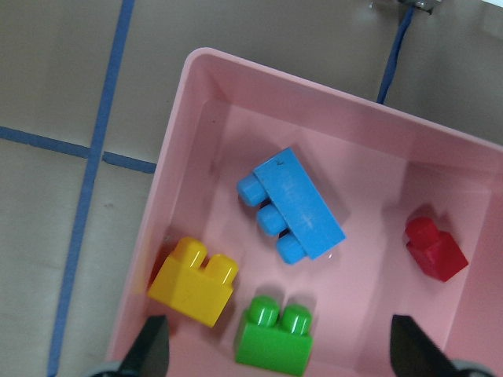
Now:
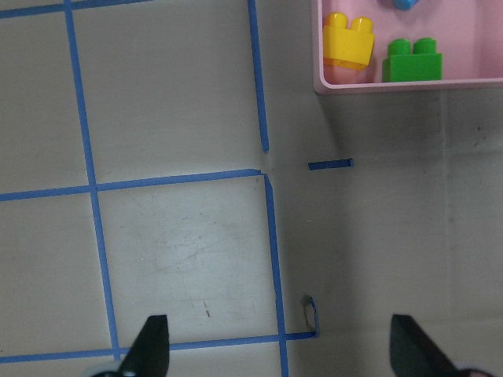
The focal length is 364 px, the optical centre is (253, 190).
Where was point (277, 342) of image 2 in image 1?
out of view
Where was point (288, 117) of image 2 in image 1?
[91, 345]
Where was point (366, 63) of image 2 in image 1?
[212, 323]
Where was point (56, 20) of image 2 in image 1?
out of view
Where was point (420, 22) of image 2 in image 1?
[305, 276]
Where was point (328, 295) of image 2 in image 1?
out of view
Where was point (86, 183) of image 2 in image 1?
out of view
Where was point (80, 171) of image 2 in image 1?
out of view
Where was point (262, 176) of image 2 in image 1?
out of view
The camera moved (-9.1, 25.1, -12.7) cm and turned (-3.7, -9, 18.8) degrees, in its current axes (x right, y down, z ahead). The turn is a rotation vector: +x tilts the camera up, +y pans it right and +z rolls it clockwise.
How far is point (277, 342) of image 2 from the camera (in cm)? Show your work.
Same point in image 1: out of view, so can't triangulate
Depth ≈ 52.0 cm
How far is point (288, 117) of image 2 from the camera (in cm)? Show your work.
Same point in image 1: (91, 345)
Lens distortion: small
With the camera's turn undone = (91, 345) rotated by (3.7, 9, -18.8) degrees = (208, 344)
Parallax in y = 344 − 117 = 227 px
Pixels from centre = 344 − 190 = 154 px
Depth = (focal length × move down − pixels from centre × move ahead) ÷ parallax = (364 × 25.1 − 154 × (-12.7)) ÷ 227 = (9136.4 − (-1955.8)) ÷ 227 = 11092.2 ÷ 227 = 48.9 cm
